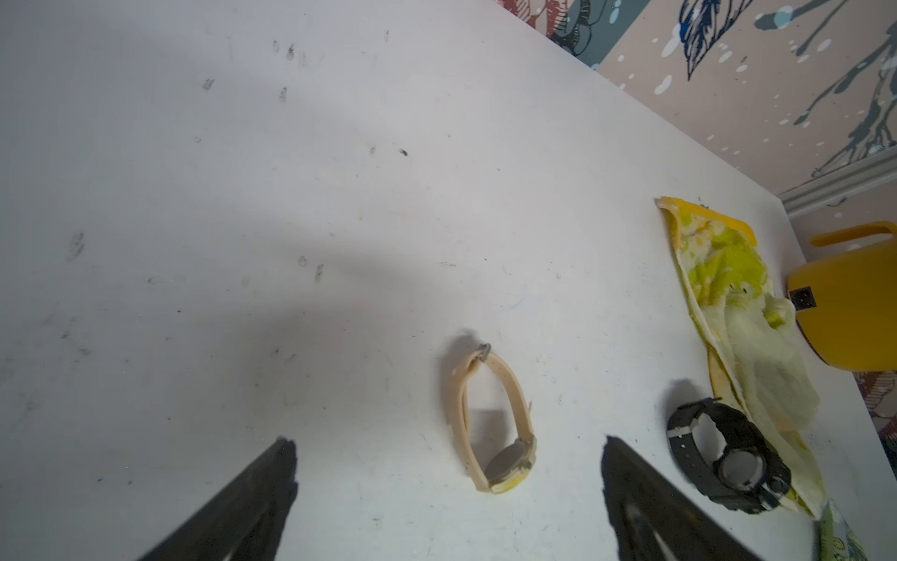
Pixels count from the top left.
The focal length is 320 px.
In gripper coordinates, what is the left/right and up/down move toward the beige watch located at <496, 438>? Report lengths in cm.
3.1 cm right; 8.7 cm down
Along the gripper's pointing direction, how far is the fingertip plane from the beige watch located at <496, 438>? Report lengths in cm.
7.0 cm
